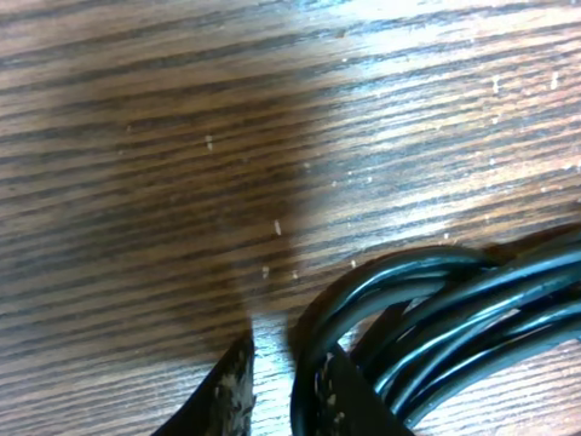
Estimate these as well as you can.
(1) Can you tell how far the spot at x=102, y=151 is from the camera (centimeters)?
Solution: 7.5 centimeters
(2) camera to the spot at x=191, y=240 distance pls
Give it in centimeters.
Solution: 8.4 centimeters
(3) Where along the depth axis is the spot at x=149, y=69, counting from the camera (centimeters)?
Solution: 7.1 centimeters
